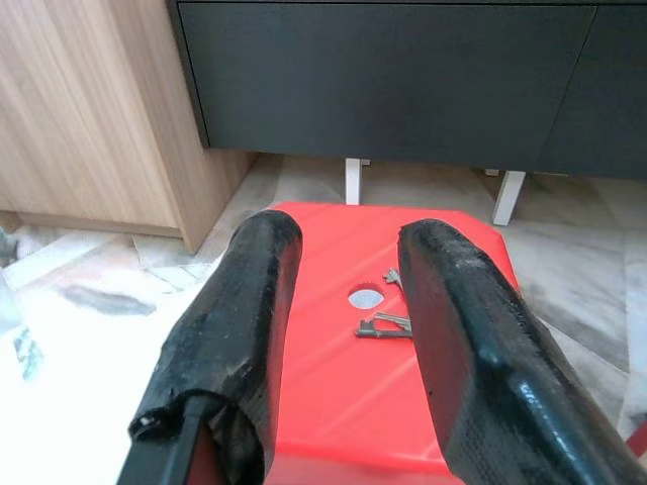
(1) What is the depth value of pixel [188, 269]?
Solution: 100.6 cm
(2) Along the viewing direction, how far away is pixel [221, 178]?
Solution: 113.7 cm
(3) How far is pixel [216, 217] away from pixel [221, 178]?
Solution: 11.1 cm
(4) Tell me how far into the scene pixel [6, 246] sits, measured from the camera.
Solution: 109.3 cm
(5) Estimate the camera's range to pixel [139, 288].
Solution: 96.2 cm
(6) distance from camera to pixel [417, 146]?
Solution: 91.0 cm
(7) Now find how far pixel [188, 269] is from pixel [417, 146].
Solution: 62.1 cm
